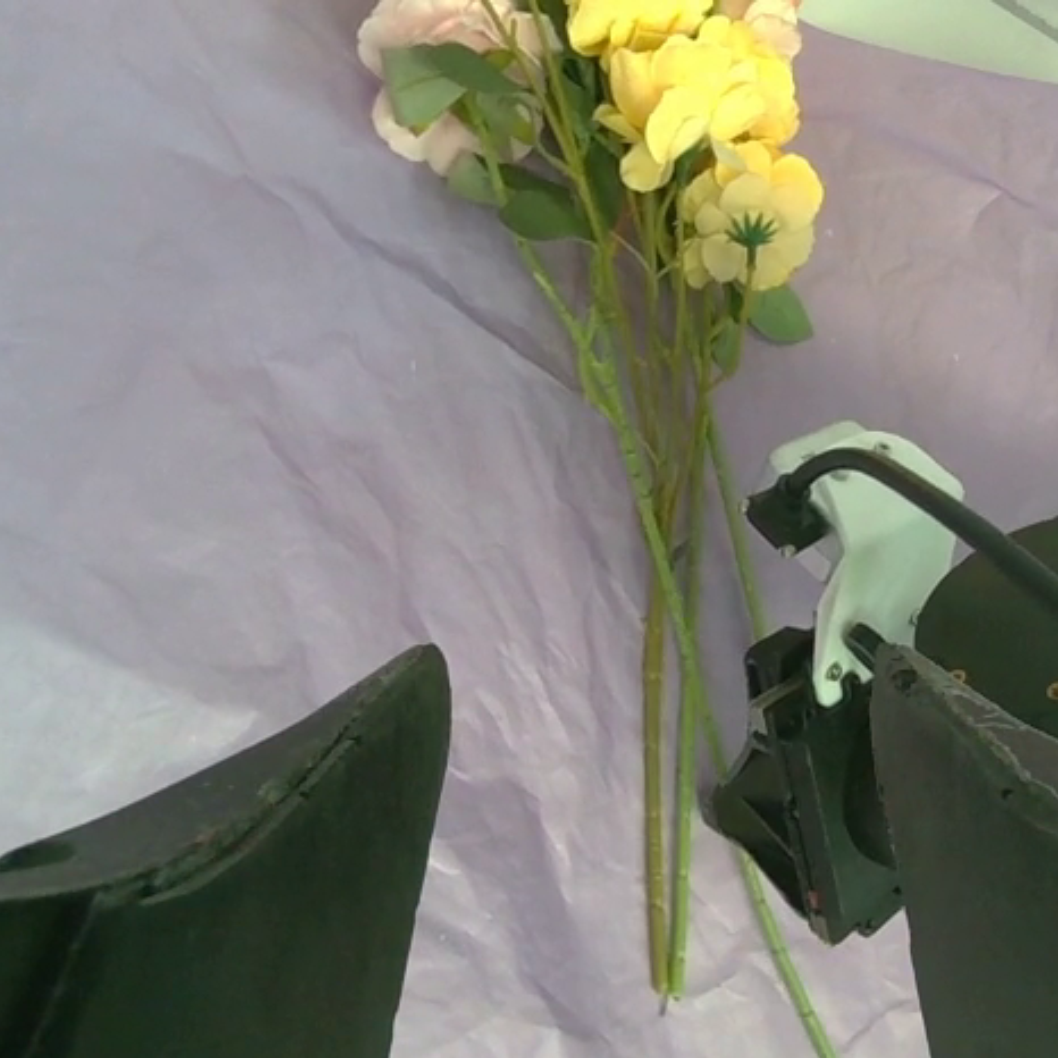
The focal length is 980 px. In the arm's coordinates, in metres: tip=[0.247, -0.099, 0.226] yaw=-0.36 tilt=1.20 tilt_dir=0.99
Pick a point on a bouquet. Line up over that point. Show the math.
Bouquet: pixel (593, 112)
Going straight down, the gripper lands at: (361, 741)
Offset right in the picture ~ 0.063 m
Offset up in the picture ~ 0.238 m
Picture right, in the arm's axes = (cos(yaw), sin(yaw)) = (cos(-0.36), sin(-0.36)) = (0.936, -0.352)
Picture up, in the arm's axes = (-sin(yaw), cos(yaw)) = (0.352, 0.936)
Move = offset right * picture right + offset up * picture up = 0.063 * (0.936, -0.352) + 0.238 * (0.352, 0.936) = (0.143, 0.201) m
Target = tip + move = (0.247, -0.099) + (0.143, 0.201) = (0.390, 0.102) m
Distance to move = sqrt(0.143**2 + 0.201**2) = 0.247 m
Lined up before the move (within 0.02 m)? 0.247 >= 0.02, so no
